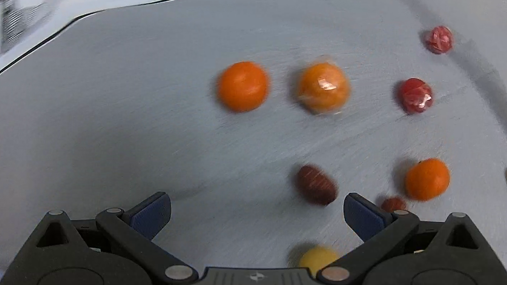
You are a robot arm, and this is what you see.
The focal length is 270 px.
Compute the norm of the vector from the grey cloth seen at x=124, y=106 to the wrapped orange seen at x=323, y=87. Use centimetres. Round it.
16
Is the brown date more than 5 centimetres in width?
no
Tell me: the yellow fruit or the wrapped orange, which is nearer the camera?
yellow fruit
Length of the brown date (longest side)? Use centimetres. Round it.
3
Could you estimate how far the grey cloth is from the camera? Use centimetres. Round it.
20
